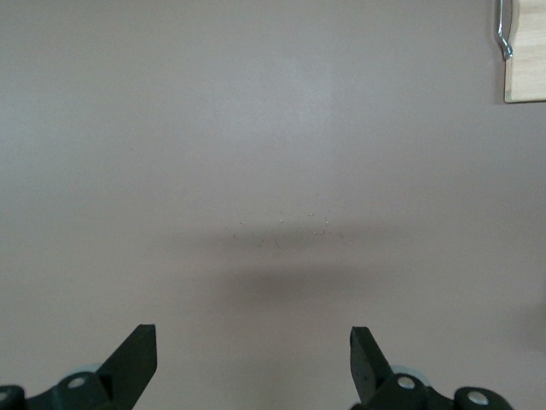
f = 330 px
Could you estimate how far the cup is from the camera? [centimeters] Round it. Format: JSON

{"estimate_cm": null}

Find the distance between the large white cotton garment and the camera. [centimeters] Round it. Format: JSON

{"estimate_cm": null}

